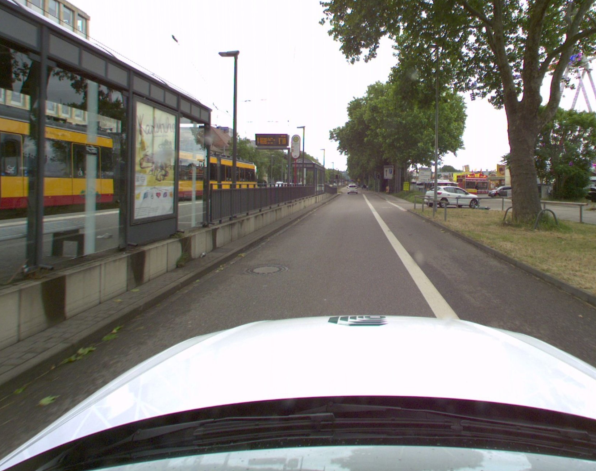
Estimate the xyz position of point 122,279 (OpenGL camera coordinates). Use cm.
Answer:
(-222, -52, -513)

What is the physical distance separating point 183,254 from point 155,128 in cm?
221

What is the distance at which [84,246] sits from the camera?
5.72 meters

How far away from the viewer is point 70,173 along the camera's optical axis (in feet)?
49.2

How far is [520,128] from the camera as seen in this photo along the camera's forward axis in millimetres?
11000

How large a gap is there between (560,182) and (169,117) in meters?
35.4

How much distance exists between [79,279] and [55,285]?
32cm

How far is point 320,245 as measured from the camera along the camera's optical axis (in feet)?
29.5

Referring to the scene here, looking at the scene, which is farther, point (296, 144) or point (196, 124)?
point (296, 144)

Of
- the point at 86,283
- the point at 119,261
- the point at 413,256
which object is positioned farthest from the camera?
the point at 413,256

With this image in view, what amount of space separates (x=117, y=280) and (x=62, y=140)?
39.8 ft

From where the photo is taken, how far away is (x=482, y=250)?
7.53 meters

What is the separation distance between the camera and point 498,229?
10279 mm

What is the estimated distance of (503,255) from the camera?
21.8 ft

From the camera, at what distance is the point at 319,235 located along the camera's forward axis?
10.8 metres

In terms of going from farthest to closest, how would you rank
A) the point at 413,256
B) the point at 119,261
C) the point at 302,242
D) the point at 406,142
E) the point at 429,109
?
the point at 406,142, the point at 429,109, the point at 302,242, the point at 413,256, the point at 119,261

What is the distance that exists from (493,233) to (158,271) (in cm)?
834

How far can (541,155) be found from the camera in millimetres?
31097

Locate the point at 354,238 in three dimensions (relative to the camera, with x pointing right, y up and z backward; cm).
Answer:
(164, -7, -994)

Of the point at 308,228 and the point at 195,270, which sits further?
the point at 308,228

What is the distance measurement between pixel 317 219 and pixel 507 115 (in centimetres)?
887

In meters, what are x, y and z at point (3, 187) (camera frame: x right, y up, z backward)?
(-9.07, 1.60, -12.50)

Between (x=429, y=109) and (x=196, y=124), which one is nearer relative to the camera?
(x=196, y=124)
